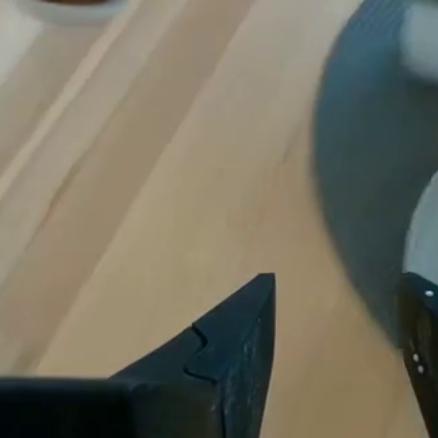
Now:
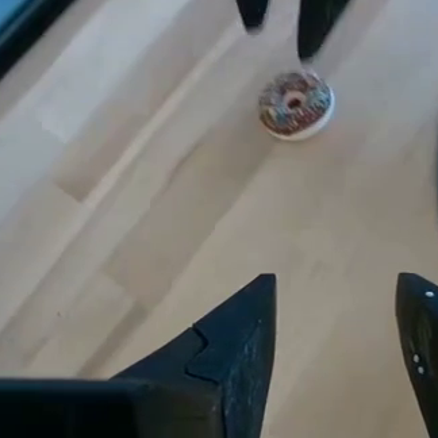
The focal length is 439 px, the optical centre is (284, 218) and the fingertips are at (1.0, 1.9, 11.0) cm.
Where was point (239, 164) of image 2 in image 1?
[119, 188]
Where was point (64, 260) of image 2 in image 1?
out of view
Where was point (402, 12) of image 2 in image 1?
[262, 18]
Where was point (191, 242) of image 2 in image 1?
[78, 275]
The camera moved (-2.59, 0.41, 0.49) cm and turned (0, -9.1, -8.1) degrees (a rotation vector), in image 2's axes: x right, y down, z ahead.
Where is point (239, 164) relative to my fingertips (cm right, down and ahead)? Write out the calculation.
Same point in image 1: (119, 188)
Lens distortion: small
Corrected for the turn = (119, 188) rotated by (0, 9.1, 8.1) degrees = (200, 172)
Shift in x = 200 - 239 = -39 px
Pixels from centre = 200 - 284 = -84 px
Depth = (focal length * move right - pixels from centre * move ahead) / shift = (439 * (-2.59) - (-84) * 0.49) / (-39) = (-1137.01 - (-41.16)) / (-39) = -1095.85 / (-39) = 28.1 cm
Right of the camera = (x - centre x) * depth / focal length = (239 - 284) * 28.1 / 439 = -2.9 cm
Down from the camera = (y - centre y) * depth / focal length = (164 - 218) * 28.1 / 439 = -3.5 cm
From the fingertips = (right, down, depth) - fingertips = (-2.9, -3.5, 28.1) - (1.0, 1.9, 11.0) = (-3.9, -5.4, 17.1) cm
Between the fingers? no
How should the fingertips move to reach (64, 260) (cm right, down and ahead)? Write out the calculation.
Same point in image 1: out of view, so can't triangulate
Estimated depth ≈ 27.6 cm
Right of the camera = (x - centre x) * depth / focal length = (64 - 284) * 27.6 / 439 = -13.8 cm
Down from the camera = (y - centre y) * depth / focal length = (260 - 218) * 27.6 / 439 = 2.6 cm
From the fingertips = (right, down, depth) - fingertips = (-13.8, 2.6, 27.6) - (1.0, 1.9, 11.0) = (-14.8, 0.7, 16.6) cm
Between the fingers? no
